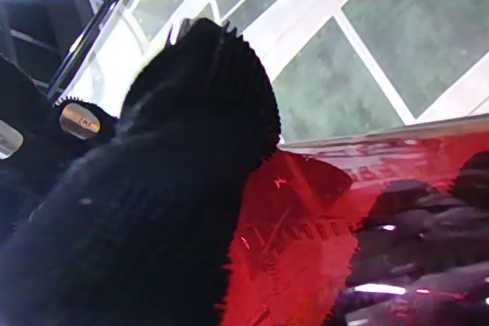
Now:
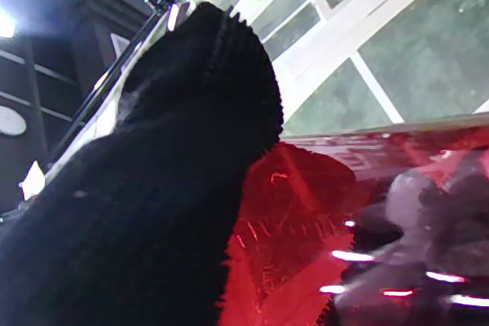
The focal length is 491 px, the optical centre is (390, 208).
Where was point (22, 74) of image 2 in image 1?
out of view
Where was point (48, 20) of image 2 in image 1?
out of view
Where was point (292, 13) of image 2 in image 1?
out of view
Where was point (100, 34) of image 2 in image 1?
out of view
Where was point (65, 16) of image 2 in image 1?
out of view
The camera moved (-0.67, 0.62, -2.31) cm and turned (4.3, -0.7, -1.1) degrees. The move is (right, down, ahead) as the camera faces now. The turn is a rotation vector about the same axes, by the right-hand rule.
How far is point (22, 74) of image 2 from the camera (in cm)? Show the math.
Match in image 1: out of view, so can't triangulate
Depth by eye: about 292.3 cm
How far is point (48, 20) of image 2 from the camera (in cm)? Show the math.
Match in image 1: out of view, so can't triangulate
Depth by eye: about 325.3 cm
